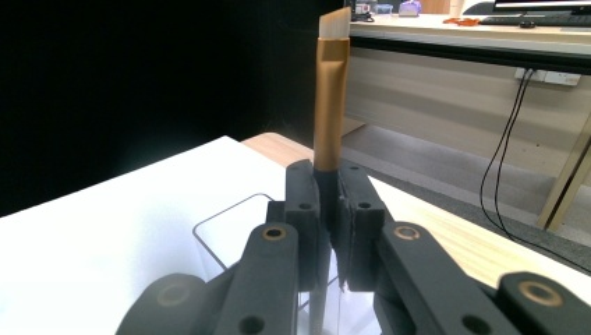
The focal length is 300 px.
**How far back from the lens is the surface at (381,67)? Give it in inches. No need to be exact. Tell me briefly.**
I'd say 54 inches.

**Report the depth value at the surface at (102,133). Give it in inches. No need to be exact. Tell me briefly.**
29 inches.

**Which of the surface at (43,177) or the surface at (548,222) is the shorter distance from the camera? Tell me briefly.**
The surface at (43,177) is closer to the camera.

**Give the depth of the surface at (25,140) relative to the camera. Give it in inches. No need to be exact. Tell me briefly.**
It's roughly 26 inches from the lens.

**Is the surface at (379,291) in excess of 7 inches from the lens? Yes or no?**
No.

**How far apart are the surface at (25,140) and the surface at (381,67) in real space, point to point? Give it in inches. No need to be exact. Tell me briefly.**
~50 inches

**Give the depth of the surface at (384,270) relative to the camera. Give it in inches. No need to be exact. Tell me briefly.**
Around 3 inches.

